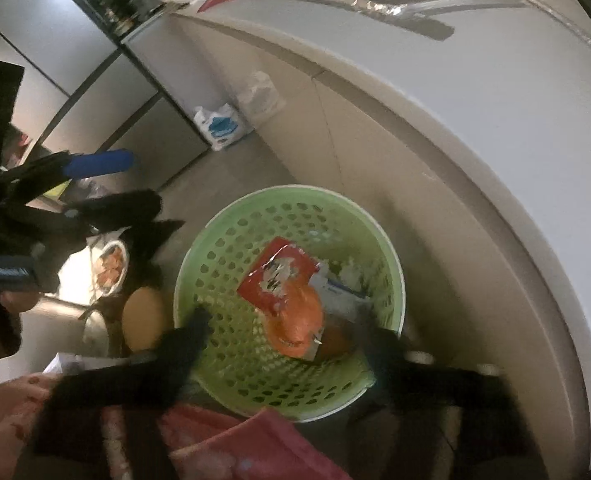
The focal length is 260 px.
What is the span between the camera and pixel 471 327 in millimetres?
215

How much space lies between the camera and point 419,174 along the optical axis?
0.577 feet

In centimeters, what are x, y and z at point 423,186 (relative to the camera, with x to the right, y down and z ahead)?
(10.2, -4.2, 18.3)

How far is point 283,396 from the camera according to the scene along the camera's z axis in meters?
0.276

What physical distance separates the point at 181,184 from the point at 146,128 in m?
0.416

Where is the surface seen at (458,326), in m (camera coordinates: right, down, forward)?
(0.200, 0.104, 0.253)

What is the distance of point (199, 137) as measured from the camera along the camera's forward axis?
52.09 inches

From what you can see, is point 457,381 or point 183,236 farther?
point 183,236

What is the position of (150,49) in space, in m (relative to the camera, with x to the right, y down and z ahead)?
(-0.659, -0.901, 0.801)

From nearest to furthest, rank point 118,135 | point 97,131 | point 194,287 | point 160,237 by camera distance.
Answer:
point 194,287, point 97,131, point 118,135, point 160,237

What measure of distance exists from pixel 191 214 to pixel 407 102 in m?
1.334

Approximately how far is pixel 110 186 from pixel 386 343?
1.643m

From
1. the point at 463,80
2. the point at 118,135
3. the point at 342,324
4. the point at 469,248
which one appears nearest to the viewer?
the point at 463,80

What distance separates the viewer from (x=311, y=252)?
18.28 inches

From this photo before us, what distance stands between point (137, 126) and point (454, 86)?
1397 mm

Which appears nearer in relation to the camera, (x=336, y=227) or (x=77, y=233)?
(x=77, y=233)

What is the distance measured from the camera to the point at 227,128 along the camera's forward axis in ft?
4.100

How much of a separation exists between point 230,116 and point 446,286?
1.297 m

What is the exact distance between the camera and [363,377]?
221 mm

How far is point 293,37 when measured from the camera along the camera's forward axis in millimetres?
171

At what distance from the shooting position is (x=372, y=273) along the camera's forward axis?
1.145 ft

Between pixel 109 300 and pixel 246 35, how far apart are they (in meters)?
1.218

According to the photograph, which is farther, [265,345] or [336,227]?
[265,345]
